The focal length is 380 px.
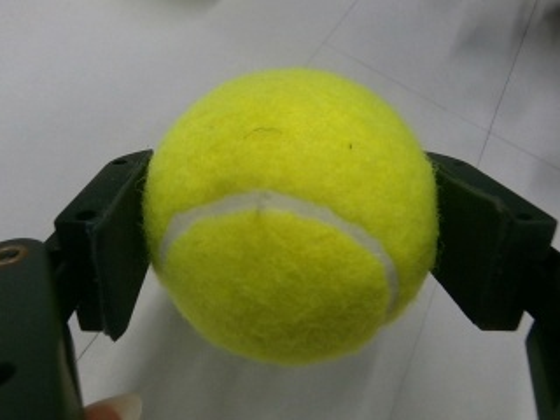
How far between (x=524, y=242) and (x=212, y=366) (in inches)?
3.50

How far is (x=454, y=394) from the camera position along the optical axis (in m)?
0.127

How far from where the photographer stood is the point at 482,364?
13.4 cm

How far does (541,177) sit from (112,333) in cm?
19.1

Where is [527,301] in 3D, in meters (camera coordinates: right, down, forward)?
(0.051, 0.019, 0.081)

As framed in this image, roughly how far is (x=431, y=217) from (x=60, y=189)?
12.0 cm

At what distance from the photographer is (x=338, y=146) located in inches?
2.82

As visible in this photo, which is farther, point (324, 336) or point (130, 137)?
point (130, 137)

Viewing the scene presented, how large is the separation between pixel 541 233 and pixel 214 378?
3.65 inches

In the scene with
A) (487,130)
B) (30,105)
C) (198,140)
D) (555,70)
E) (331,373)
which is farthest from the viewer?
(555,70)

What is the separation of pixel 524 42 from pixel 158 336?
252 mm

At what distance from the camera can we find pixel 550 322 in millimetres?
74

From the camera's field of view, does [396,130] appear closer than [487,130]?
Yes

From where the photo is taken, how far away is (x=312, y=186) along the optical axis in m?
0.069

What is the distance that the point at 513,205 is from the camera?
0.081 metres

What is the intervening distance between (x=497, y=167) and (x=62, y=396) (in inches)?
7.40

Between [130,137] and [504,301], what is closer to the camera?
[504,301]

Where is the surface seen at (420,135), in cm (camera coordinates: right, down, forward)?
(6.4, -3.4, 17.7)

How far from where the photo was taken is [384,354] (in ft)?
0.420

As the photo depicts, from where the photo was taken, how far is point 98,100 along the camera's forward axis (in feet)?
0.491

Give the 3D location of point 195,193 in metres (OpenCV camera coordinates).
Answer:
(-0.017, -0.003, 0.074)

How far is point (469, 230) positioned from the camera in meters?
0.088

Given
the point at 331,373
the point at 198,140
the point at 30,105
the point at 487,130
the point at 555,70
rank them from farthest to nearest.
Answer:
1. the point at 555,70
2. the point at 487,130
3. the point at 30,105
4. the point at 331,373
5. the point at 198,140
